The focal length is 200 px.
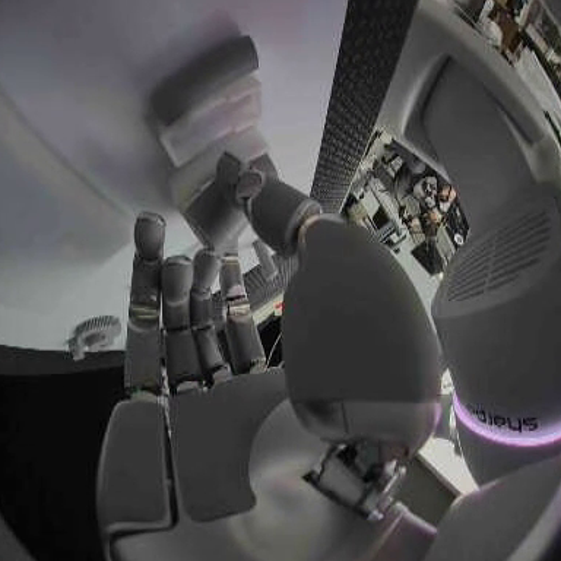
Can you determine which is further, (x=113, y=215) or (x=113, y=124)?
(x=113, y=215)

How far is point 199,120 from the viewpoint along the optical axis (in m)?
0.078

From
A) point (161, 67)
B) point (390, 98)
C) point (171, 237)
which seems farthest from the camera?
point (390, 98)

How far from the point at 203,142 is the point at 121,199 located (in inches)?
2.44

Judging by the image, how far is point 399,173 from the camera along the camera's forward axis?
1800mm

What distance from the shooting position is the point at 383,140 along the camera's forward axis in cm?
170.8

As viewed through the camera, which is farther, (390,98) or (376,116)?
(390,98)

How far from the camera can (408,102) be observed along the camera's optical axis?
0.210 m

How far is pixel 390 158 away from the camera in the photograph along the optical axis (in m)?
1.922

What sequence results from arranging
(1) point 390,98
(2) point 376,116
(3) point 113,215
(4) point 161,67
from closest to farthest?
(4) point 161,67 < (3) point 113,215 < (2) point 376,116 < (1) point 390,98

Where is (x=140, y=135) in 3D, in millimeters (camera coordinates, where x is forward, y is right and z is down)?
(73, -72, -59)

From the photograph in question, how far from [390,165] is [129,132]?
2544 millimetres

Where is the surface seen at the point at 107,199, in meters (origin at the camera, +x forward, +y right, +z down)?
(0.085, -0.106, -0.037)

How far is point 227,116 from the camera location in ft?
0.280

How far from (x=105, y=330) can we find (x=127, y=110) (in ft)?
0.706

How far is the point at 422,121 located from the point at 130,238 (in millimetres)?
434

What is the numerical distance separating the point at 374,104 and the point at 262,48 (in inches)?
6.21

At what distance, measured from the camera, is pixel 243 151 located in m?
0.108

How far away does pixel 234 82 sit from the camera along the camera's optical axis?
0.071 m

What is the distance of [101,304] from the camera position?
0.153 metres

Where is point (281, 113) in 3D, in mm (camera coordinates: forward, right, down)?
(115, 2, -93)

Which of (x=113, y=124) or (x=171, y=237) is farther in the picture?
(x=171, y=237)

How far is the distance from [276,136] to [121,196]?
0.115m
